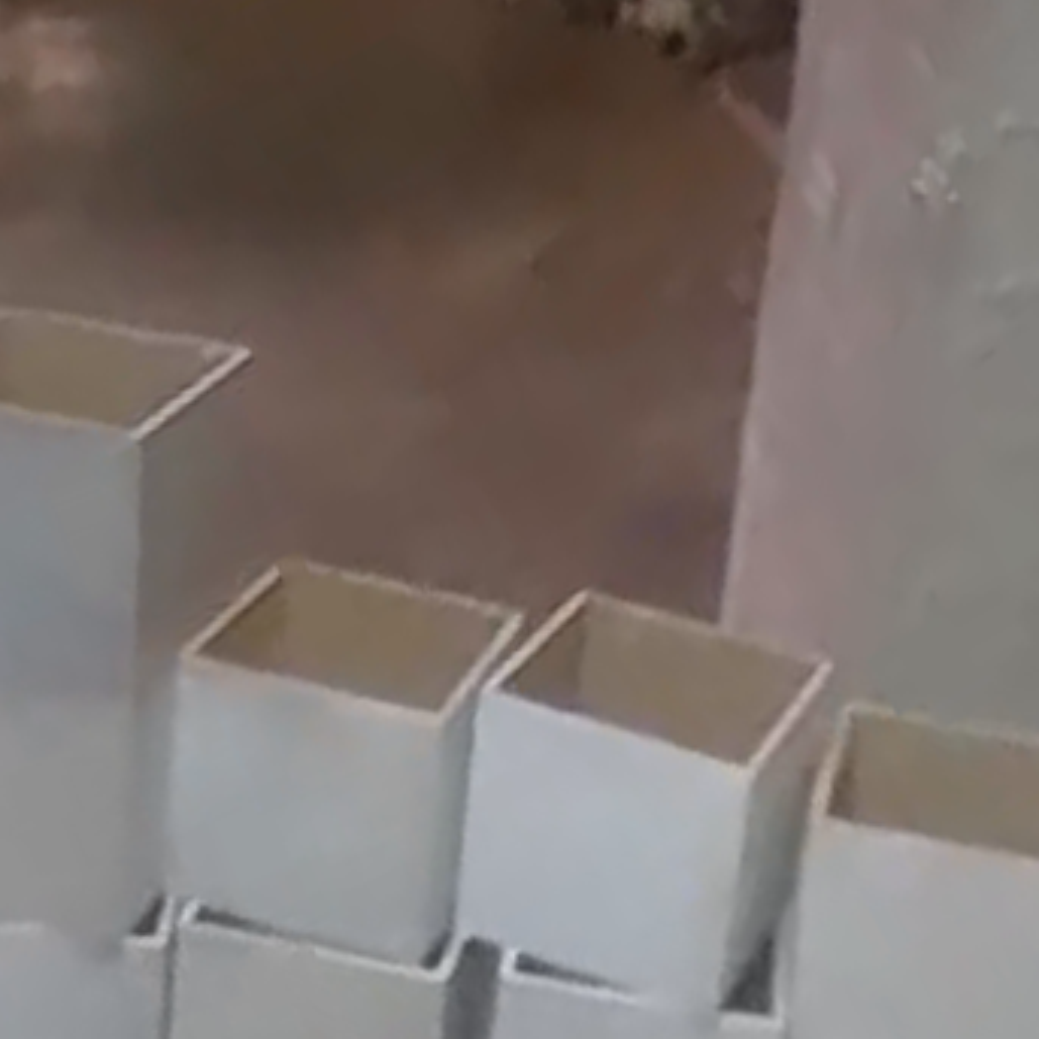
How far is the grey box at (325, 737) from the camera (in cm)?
98.0
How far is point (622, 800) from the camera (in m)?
0.897
